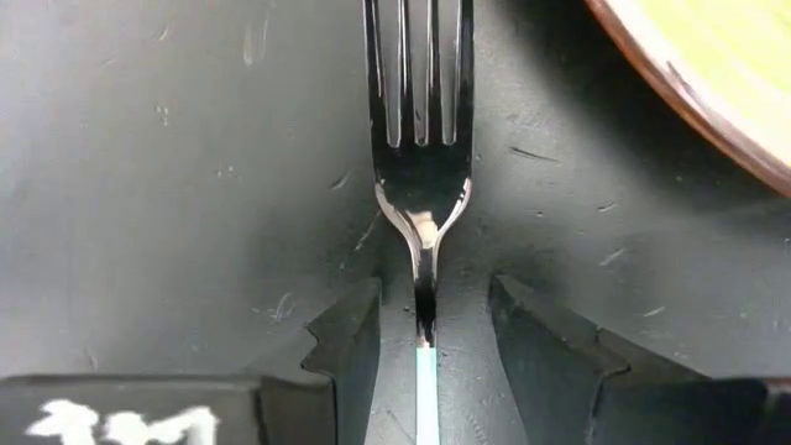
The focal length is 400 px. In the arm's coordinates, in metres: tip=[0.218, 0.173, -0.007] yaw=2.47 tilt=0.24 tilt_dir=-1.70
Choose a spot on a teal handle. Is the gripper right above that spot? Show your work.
Teal handle: pixel (427, 393)
Spot straight below the gripper: (434, 291)
Error right in the picture ~ -0.002 m
Error up in the picture ~ -0.028 m
Picture right, in the arm's axes = (cos(yaw), sin(yaw)) = (cos(2.47), sin(2.47)) = (-0.783, 0.622)
Picture up, in the arm's axes = (-sin(yaw), cos(yaw)) = (-0.622, -0.783)
Move = error right * picture right + error up * picture up = -0.002 * (-0.783, 0.622) + (-0.028) * (-0.622, -0.783) = (0.019, 0.021) m
Goal = tip + move = (0.218, 0.173) + (0.019, 0.021) = (0.237, 0.194) m
Length of the move = sqrt(0.019**2 + 0.021**2) = 0.028 m
Lined up (within 0.02 m)? 0.028 >= 0.02, so no
